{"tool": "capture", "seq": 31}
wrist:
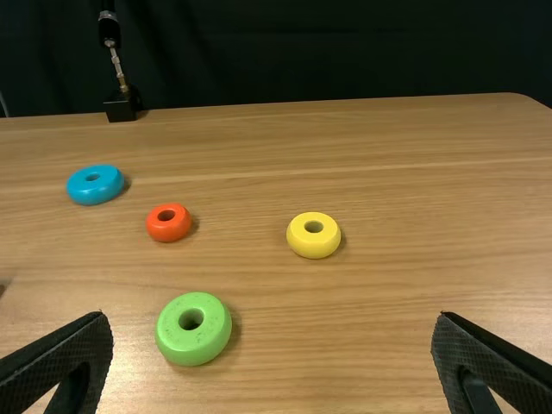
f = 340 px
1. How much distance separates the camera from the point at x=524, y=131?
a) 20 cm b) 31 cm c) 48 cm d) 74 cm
c)
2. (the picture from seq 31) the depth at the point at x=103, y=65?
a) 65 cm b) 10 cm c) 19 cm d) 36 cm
a)
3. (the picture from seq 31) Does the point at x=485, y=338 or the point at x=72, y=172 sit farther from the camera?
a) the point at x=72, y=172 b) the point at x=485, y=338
a)
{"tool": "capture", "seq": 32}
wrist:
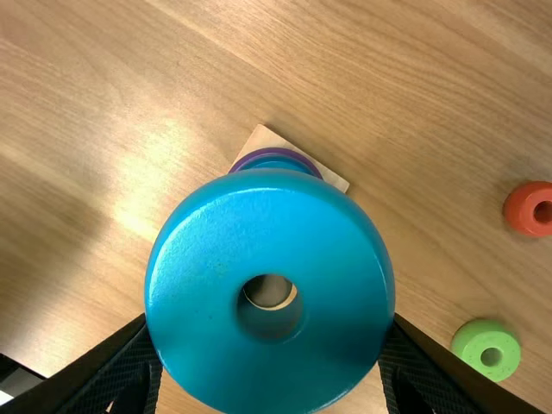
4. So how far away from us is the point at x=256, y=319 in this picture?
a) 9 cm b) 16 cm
a)
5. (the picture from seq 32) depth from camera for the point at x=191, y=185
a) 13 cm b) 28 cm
b)
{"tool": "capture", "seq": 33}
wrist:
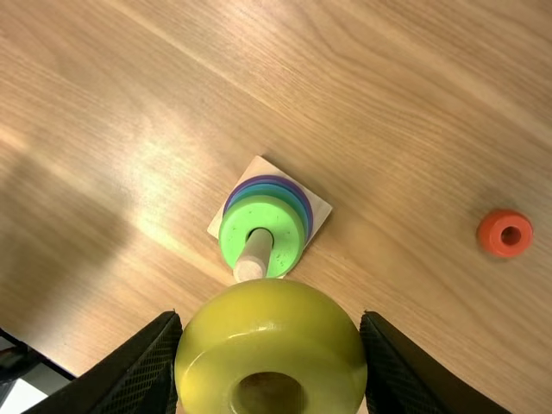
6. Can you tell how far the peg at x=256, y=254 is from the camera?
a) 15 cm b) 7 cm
a)
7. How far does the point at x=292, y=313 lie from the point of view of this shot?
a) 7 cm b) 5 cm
a)
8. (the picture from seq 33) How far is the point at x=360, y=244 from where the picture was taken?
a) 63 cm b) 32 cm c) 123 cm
b)
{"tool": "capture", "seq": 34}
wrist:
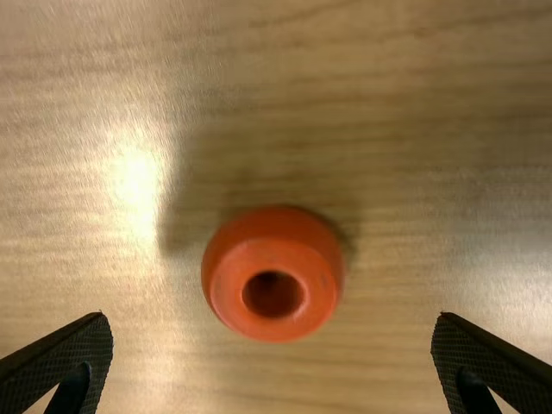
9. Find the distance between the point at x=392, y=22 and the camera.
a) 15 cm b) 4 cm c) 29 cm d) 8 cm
d)
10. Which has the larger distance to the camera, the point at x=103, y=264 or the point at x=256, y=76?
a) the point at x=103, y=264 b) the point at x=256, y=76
a)
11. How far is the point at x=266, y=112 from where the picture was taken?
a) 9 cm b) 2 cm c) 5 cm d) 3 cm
a)
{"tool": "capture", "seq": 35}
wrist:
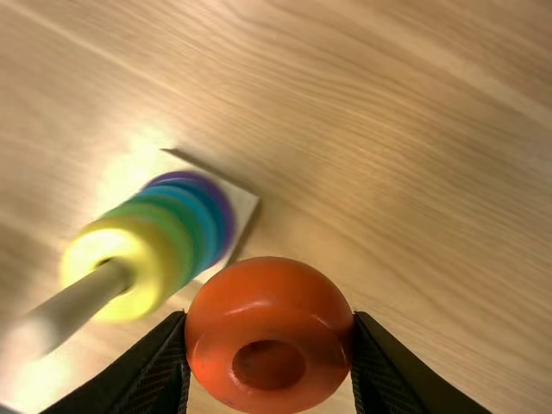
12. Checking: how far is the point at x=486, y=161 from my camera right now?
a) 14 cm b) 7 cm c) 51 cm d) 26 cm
d)
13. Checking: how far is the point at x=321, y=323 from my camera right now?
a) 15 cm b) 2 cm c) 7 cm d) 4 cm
c)
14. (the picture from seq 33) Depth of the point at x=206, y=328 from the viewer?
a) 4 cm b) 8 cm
b)
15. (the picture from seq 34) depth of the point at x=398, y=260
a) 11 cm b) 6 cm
a)
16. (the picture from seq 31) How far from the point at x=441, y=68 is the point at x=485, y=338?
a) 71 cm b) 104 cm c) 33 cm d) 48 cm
a)
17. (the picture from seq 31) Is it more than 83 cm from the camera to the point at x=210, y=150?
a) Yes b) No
b)
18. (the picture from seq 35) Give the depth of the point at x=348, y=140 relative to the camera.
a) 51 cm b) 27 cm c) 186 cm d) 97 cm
b)
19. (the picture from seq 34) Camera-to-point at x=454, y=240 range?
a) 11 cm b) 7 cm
a)
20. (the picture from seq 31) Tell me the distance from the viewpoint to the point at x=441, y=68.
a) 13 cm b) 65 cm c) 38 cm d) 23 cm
b)
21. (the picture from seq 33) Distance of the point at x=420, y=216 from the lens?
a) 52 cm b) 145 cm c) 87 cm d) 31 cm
d)
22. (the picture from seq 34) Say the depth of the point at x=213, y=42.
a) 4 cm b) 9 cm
b)
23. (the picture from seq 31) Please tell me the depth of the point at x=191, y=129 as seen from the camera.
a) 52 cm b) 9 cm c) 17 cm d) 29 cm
a)
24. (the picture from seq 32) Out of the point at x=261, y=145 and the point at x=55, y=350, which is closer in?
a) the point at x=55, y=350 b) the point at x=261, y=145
b)
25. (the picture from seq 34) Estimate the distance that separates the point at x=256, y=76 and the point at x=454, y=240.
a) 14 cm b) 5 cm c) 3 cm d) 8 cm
d)
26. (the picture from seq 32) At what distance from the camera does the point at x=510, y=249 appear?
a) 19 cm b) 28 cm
b)
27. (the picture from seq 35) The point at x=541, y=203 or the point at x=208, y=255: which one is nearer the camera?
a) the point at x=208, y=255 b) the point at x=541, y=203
a)
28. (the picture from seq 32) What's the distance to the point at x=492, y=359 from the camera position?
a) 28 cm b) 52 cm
a)
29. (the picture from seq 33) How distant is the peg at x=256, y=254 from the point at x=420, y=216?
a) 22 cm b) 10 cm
a)
